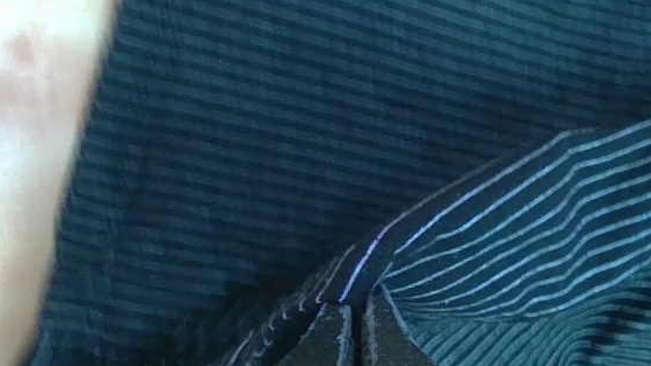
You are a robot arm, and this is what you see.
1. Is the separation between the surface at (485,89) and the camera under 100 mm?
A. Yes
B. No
B. No
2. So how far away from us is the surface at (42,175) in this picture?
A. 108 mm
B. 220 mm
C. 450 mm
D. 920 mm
B. 220 mm
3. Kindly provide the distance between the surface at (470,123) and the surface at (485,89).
13 mm
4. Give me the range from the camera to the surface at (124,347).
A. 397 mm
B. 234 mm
B. 234 mm
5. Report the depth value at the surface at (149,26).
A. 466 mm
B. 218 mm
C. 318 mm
B. 218 mm
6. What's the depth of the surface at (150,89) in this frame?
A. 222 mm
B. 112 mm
A. 222 mm
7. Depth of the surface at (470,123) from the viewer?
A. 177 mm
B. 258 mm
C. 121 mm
B. 258 mm
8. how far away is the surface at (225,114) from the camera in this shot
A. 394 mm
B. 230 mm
B. 230 mm
